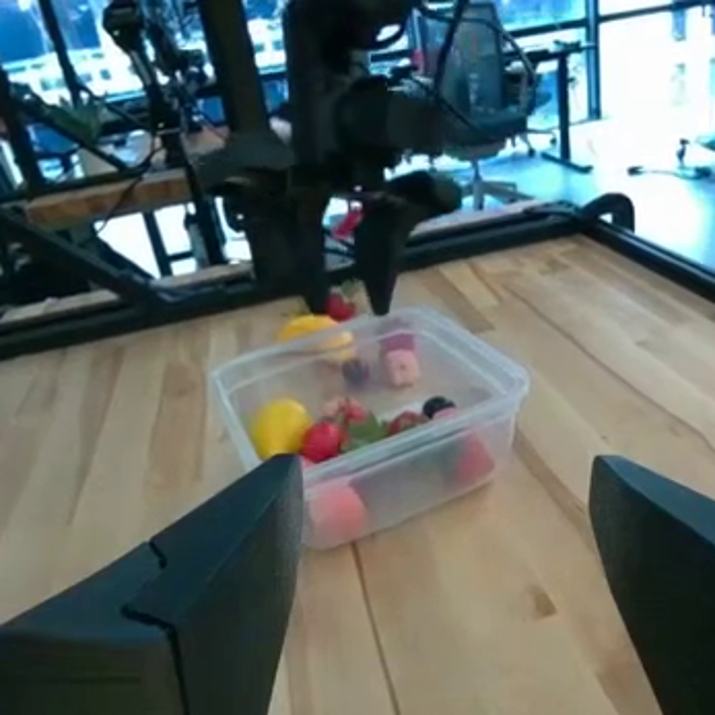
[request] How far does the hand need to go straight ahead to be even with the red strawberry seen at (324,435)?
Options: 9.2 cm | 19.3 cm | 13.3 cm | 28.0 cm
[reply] 28.0 cm
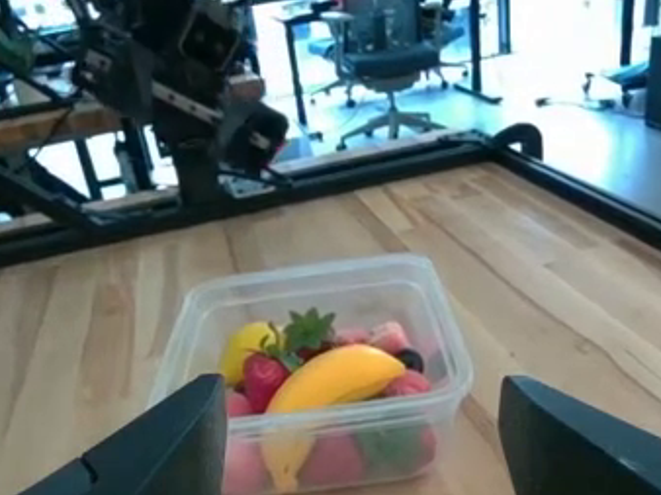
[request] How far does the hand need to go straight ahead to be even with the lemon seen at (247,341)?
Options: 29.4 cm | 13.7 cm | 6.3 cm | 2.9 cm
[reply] 29.4 cm
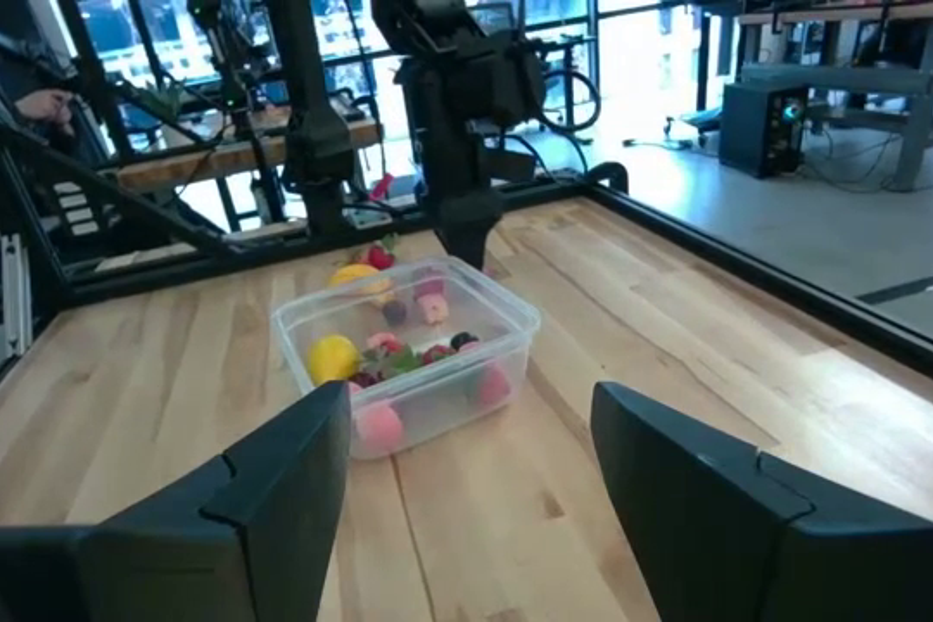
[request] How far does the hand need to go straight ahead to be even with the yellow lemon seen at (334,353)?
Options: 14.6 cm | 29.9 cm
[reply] 29.9 cm
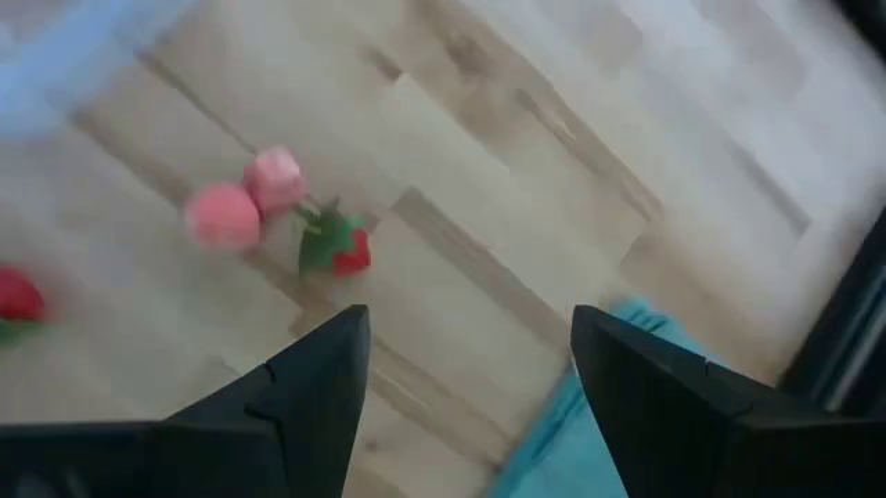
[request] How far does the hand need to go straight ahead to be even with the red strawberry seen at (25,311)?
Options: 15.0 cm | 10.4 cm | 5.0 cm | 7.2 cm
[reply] 7.2 cm
